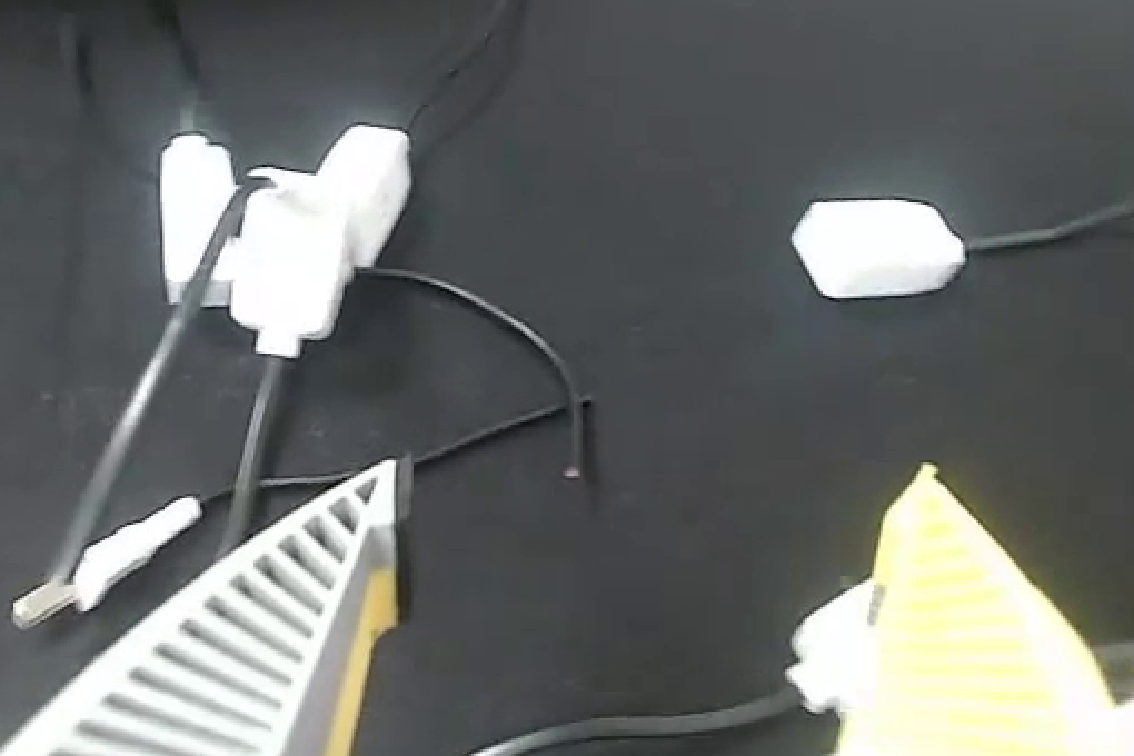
Tell me how wide the white plug at [863, 250] is.

Somewhere near 1.2 inches.

how long is the thing, the white plug at [863, 250]

I'd put the white plug at [863, 250] at 2.1 inches.

Estimate the distance from the camera to the white plug at [863, 250].

Looks like 13.2 inches.

